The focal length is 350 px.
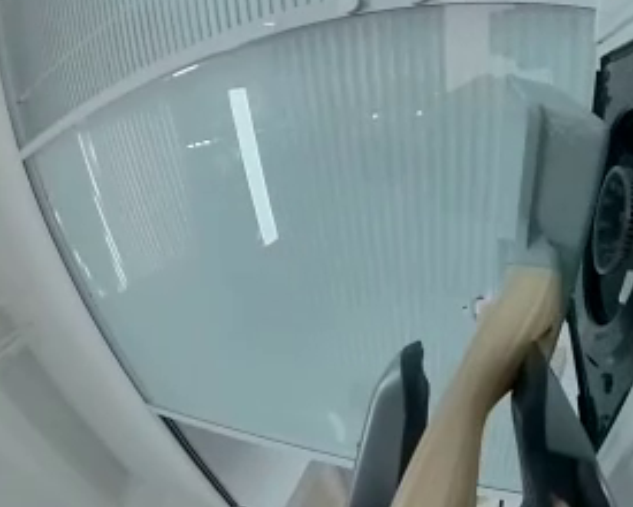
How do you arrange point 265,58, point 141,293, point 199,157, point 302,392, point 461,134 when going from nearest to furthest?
point 461,134, point 265,58, point 199,157, point 302,392, point 141,293

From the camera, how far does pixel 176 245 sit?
930mm

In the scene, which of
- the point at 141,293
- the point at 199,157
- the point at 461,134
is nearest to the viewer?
the point at 461,134

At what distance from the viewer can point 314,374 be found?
89.2 cm

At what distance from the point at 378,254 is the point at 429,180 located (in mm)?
171

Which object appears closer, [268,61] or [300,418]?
[268,61]

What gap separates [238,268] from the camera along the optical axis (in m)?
0.86

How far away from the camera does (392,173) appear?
0.60 m

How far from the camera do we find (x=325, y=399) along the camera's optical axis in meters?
0.92

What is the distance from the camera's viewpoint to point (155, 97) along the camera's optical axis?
2.533 feet

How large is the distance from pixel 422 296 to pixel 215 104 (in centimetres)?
54.7

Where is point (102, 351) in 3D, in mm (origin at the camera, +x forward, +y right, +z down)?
(1439, -945, 361)

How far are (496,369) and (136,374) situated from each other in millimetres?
1627

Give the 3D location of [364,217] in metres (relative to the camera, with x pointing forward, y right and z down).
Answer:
(0.656, 0.086, -0.067)

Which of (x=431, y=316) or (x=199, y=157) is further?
(x=199, y=157)

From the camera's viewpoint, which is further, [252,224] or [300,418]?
[300,418]

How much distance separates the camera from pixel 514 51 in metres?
0.44

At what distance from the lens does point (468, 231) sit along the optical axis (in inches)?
22.39

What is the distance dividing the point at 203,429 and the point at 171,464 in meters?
0.38

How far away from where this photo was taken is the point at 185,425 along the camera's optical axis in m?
1.62

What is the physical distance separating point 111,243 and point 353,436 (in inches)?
36.88

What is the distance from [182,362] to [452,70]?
114.0cm

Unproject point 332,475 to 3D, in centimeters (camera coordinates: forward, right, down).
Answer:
(190.7, 4.5, 137.8)
